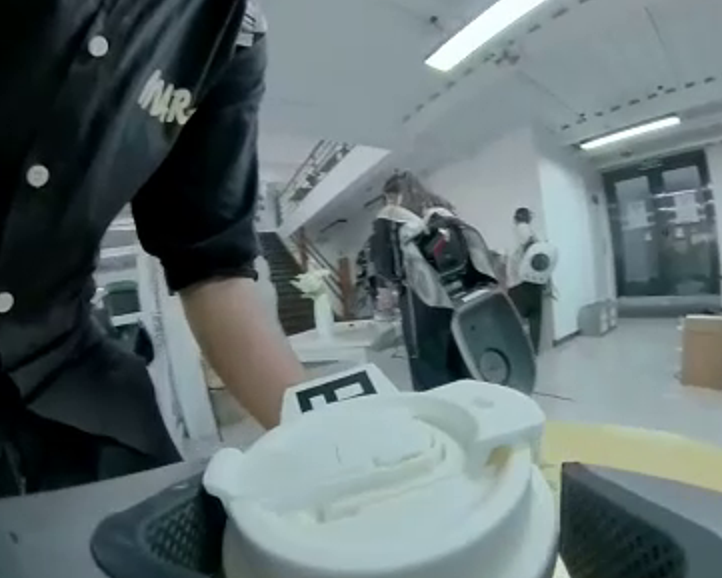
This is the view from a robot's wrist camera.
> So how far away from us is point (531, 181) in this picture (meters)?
3.334
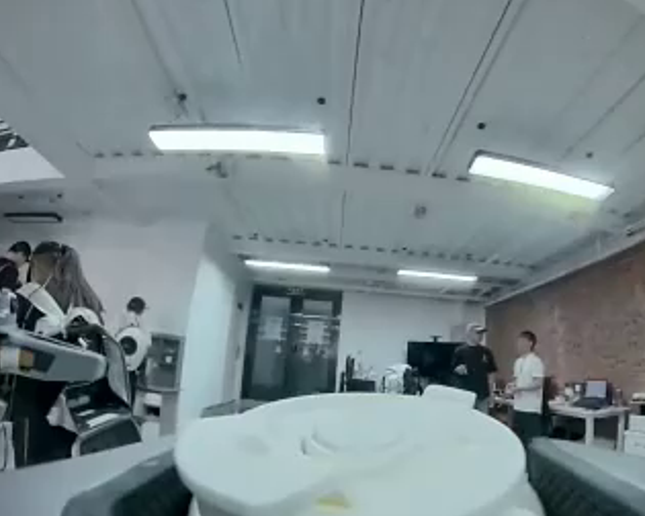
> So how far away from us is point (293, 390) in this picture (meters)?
5.353
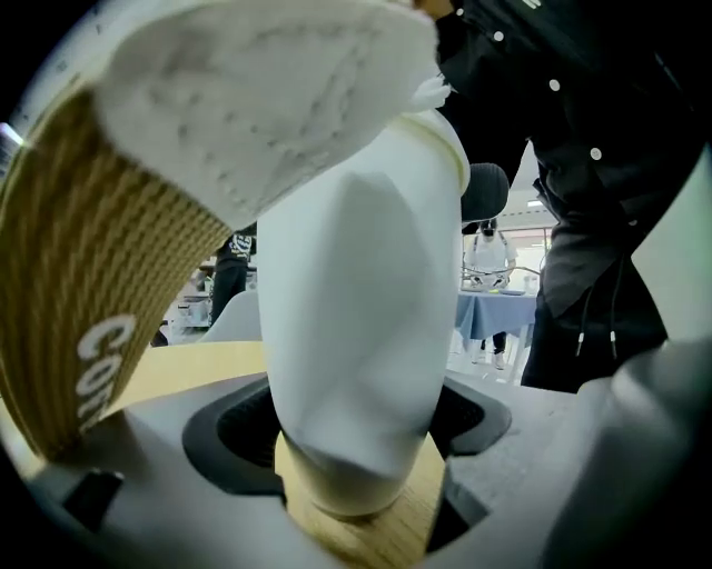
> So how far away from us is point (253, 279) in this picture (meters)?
2.244
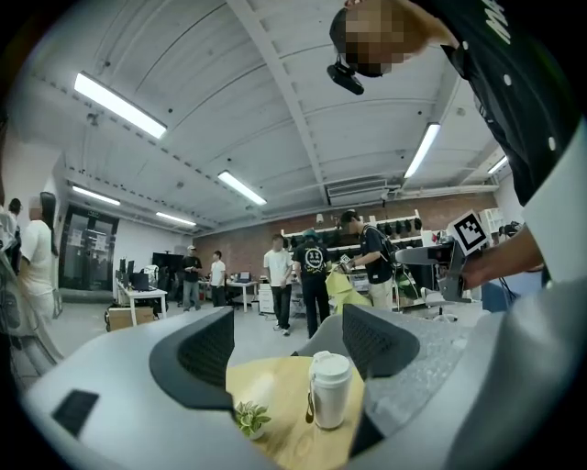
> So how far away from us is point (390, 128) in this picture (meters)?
1.520
